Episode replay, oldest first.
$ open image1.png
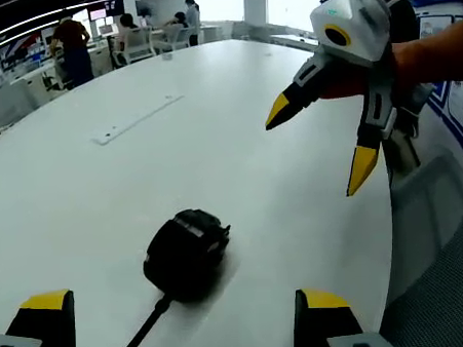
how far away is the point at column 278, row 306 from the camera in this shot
Roughly 20.1 centimeters.
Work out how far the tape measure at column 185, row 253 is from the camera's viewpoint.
About 16.2 centimeters from the camera.
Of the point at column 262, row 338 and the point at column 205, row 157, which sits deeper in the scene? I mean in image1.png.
It's the point at column 205, row 157.
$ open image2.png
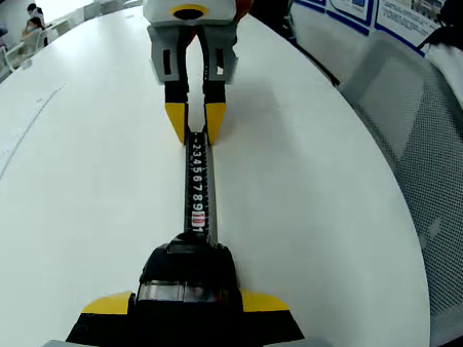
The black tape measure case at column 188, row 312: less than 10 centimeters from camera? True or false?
true
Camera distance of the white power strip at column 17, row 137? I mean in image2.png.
25.8 centimeters.
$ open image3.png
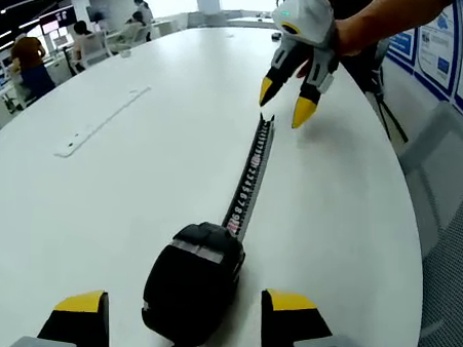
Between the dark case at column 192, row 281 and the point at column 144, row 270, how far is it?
About 10.4 centimeters apart.
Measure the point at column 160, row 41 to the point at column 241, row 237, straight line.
roughly 140.8 centimeters
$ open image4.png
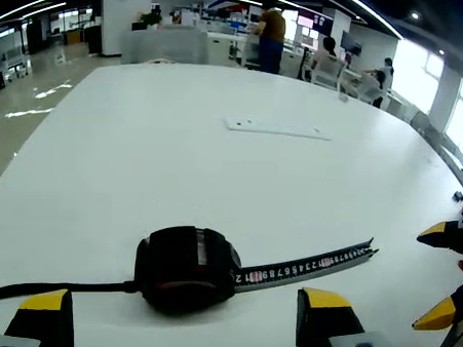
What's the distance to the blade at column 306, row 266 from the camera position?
Roughly 23.4 centimeters.
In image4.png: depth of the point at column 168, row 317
16.7 centimeters, roughly.
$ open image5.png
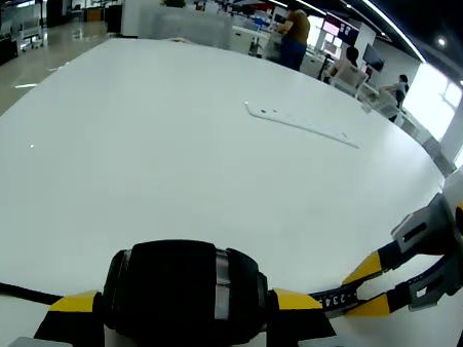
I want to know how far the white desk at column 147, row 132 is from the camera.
26.2 centimeters or so.
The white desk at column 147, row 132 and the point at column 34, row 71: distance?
That's roughly 344.4 centimeters.
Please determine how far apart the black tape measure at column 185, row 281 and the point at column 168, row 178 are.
Estimated: 16.0 centimeters.
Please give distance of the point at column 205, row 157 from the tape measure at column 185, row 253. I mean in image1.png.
24.0 centimeters or so.
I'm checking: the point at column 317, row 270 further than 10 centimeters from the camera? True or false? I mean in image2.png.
true
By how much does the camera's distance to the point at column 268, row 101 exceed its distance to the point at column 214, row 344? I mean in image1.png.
Roughly 43.7 centimeters farther from the camera.
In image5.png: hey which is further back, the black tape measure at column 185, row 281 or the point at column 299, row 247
The point at column 299, row 247.
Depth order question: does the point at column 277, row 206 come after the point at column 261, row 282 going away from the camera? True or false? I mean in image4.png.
true
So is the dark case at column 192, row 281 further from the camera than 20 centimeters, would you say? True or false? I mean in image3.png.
false
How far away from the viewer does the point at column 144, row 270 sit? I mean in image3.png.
The point at column 144, row 270 sits about 18.1 centimeters away.
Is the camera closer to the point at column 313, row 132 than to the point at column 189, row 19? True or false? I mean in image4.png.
true
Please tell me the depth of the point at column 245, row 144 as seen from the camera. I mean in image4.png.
It's 42.5 centimeters away.
